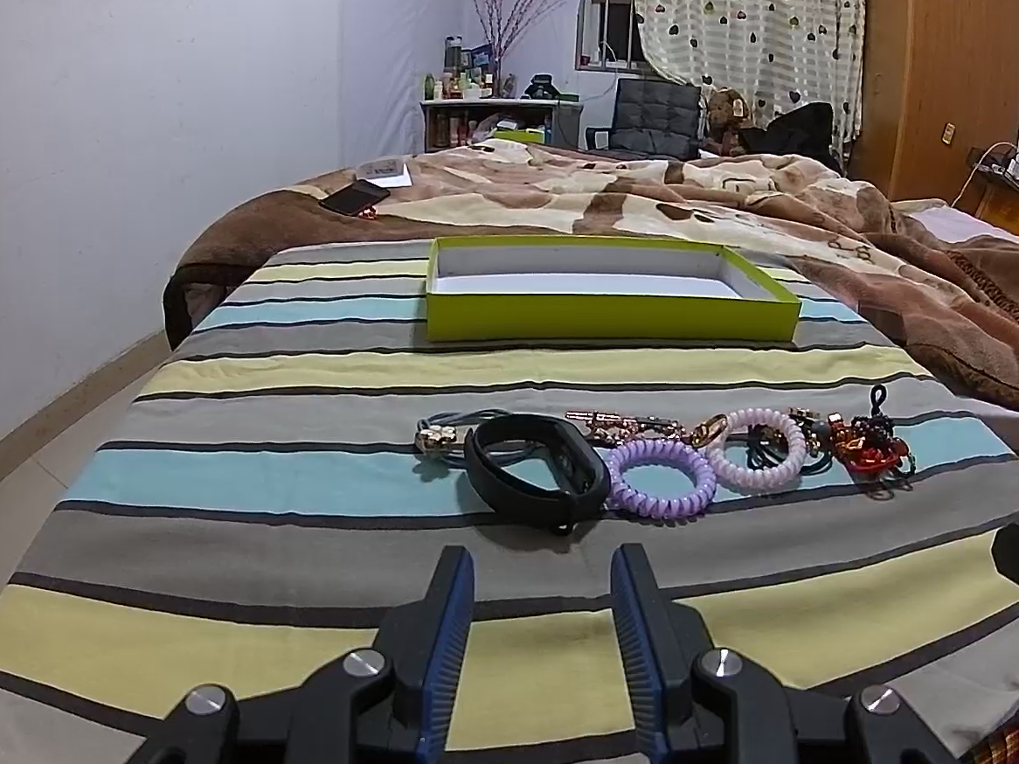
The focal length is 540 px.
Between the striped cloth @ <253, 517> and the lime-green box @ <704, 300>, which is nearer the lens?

the striped cloth

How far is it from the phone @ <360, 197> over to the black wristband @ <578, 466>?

approximately 0.927 m

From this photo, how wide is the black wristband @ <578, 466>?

approximately 0.060 m

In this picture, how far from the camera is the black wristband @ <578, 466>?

approximately 0.228 m

